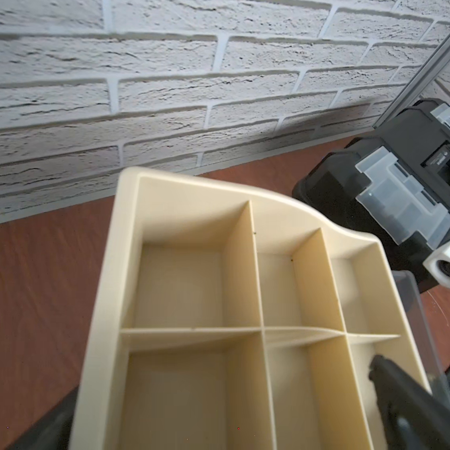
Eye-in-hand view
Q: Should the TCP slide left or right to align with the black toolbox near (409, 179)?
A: right
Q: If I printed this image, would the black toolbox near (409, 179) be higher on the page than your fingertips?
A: yes
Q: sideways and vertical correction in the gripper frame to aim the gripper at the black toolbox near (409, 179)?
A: 21.5 centimetres to the right; 2.9 centimetres down
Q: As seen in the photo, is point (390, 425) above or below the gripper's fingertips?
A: below
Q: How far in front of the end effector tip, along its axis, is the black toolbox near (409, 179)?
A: approximately 27.7 centimetres
